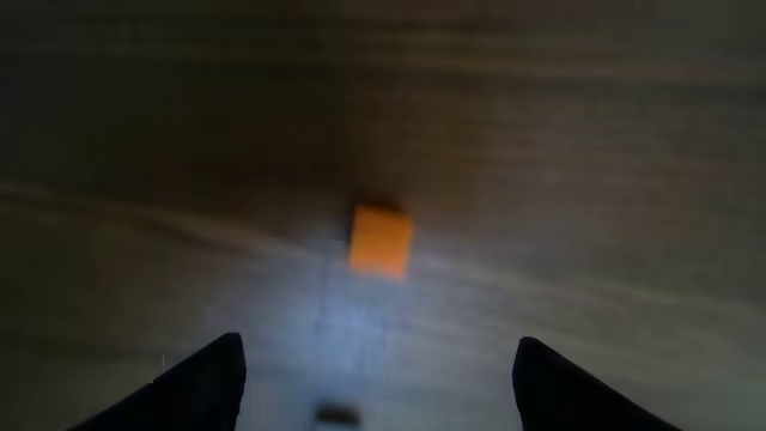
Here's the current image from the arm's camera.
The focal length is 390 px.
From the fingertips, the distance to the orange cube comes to 82 mm.
